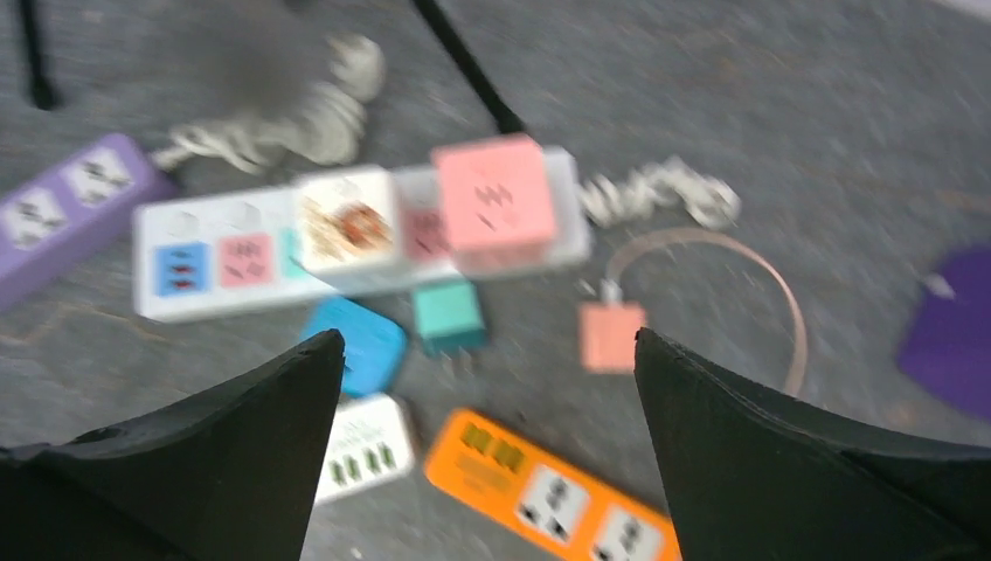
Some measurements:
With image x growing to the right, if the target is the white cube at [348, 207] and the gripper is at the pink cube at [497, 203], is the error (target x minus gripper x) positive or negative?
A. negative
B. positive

A

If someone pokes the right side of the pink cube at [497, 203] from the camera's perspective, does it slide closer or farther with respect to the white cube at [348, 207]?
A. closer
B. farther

A

